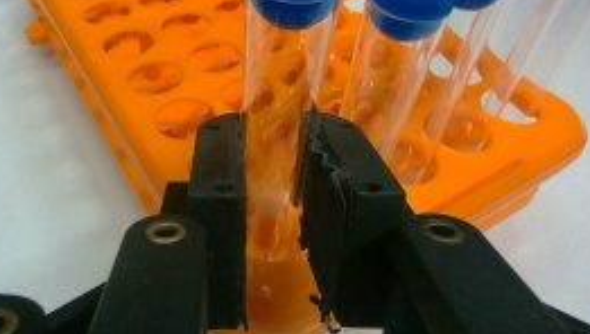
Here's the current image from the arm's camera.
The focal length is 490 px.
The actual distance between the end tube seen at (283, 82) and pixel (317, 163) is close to two centimetres.
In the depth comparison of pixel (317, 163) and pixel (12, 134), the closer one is pixel (317, 163).
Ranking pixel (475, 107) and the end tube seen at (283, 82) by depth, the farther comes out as pixel (475, 107).
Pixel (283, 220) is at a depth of nine centimetres.
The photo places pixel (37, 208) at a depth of eighteen centimetres.
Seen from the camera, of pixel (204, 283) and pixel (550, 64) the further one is pixel (550, 64).
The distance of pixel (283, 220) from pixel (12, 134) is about sixteen centimetres.
